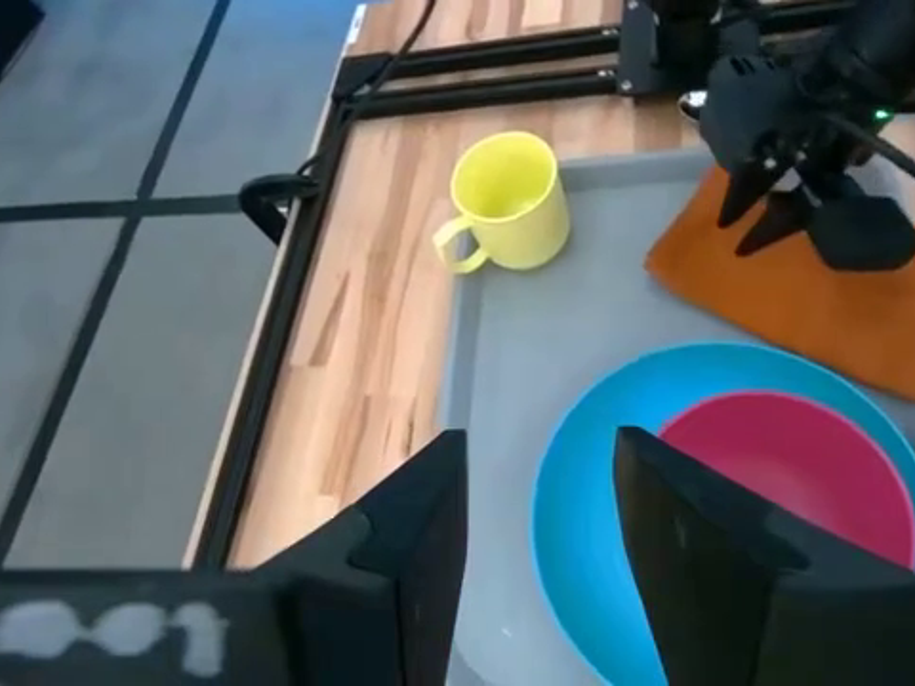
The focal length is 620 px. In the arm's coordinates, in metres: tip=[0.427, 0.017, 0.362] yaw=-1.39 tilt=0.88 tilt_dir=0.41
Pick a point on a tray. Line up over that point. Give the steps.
Tray: at (555, 322)
Where the gripper would land: (647, 625)
Offset right in the image: about -0.047 m
Offset up in the image: about 0.235 m
Image right, in the arm's axes = (cos(yaw), sin(yaw)) = (cos(-1.39), sin(-1.39)) = (0.180, -0.984)
Image up, in the arm's axes = (-sin(yaw), cos(yaw)) = (0.984, 0.180)
Move = offset right * image right + offset up * image up = -0.047 * (0.180, -0.984) + 0.235 * (0.984, 0.180) = (0.223, 0.089) m
Target = tip + move = (0.427, 0.017) + (0.223, 0.089) = (0.650, 0.106) m
Length of the move = sqrt(0.223^2 + 0.089^2) = 0.240 m
Lined up before moving (within 0.02 m)? 0.240 >= 0.02, so no
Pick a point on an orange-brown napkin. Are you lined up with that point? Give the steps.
Orange-brown napkin: at (891, 324)
Where the gripper would land: (647, 625)
Offset right in the image: about 0.197 m
Offset up in the image: about 0.191 m
Image right, in the arm's axes = (cos(yaw), sin(yaw)) = (cos(-1.39), sin(-1.39)) = (0.180, -0.984)
Image up, in the arm's axes = (-sin(yaw), cos(yaw)) = (0.984, 0.180)
Move = offset right * image right + offset up * image up = 0.197 * (0.180, -0.984) + 0.191 * (0.984, 0.180) = (0.223, -0.159) m
Target = tip + move = (0.427, 0.017) + (0.223, -0.159) = (0.650, -0.142) m
Length of the move = sqrt(0.223^2 + (-0.159)^2) = 0.274 m
Lined up (within 0.02 m)? 0.274 >= 0.02, so no
